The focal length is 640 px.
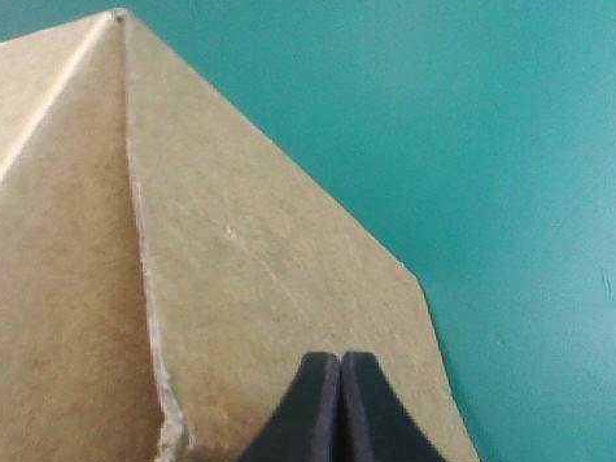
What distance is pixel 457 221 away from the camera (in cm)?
28.1

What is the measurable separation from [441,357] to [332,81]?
0.153 metres

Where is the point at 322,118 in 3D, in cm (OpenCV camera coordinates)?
(0.7, -5.8, 33.1)

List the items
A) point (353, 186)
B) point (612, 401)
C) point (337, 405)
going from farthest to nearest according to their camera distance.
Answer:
point (353, 186)
point (612, 401)
point (337, 405)

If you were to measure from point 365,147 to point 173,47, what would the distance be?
0.159 metres

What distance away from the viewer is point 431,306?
0.913 ft

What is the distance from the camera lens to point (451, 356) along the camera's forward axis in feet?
0.881

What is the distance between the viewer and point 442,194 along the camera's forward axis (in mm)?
287

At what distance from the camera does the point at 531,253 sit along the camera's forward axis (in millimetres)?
261

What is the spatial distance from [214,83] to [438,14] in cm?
13.6

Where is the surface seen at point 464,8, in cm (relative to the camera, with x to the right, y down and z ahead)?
(7.4, -10.5, 30.2)

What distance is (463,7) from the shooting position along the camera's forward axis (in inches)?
11.89

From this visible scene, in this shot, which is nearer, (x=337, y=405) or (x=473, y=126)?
(x=337, y=405)

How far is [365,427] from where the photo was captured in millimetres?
90

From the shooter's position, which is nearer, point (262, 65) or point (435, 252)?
point (435, 252)

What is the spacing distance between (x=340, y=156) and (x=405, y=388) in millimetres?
145

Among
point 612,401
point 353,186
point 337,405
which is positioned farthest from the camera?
point 353,186

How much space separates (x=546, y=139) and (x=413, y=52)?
8.2cm

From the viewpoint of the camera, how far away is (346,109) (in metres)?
0.324

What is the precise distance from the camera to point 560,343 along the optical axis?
0.813 feet

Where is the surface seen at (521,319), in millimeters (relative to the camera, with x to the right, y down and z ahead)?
(87, 36, 257)

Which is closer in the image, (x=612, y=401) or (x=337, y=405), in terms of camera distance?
(x=337, y=405)

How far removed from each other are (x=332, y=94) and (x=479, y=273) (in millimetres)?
123
